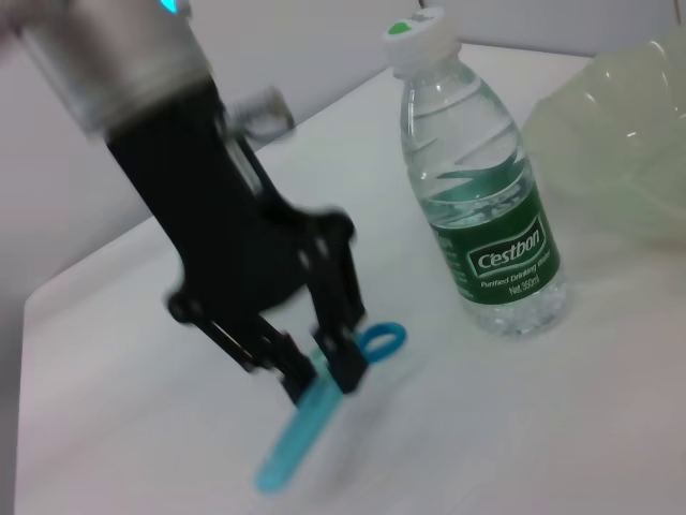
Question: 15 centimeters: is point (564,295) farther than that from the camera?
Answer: yep

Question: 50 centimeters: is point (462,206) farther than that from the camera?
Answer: nope

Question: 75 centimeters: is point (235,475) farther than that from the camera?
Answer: nope

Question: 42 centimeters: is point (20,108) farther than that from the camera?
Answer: yep

